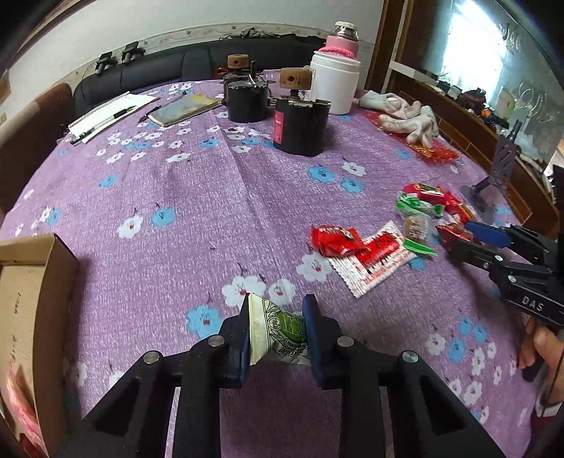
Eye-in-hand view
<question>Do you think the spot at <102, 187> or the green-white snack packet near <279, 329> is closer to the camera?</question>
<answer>The green-white snack packet near <279, 329> is the nearer one.</answer>
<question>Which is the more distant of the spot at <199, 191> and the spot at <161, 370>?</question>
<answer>the spot at <199, 191></answer>
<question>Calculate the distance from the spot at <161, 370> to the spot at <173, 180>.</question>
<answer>Roughly 16.9 centimeters in a straight line.</answer>
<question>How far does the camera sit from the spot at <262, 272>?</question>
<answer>Approximately 13.9 centimeters.</answer>
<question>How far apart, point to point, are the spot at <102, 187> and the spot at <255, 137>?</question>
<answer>Looks like 18.6 centimeters.</answer>
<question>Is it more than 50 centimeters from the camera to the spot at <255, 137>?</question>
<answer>Nope</answer>
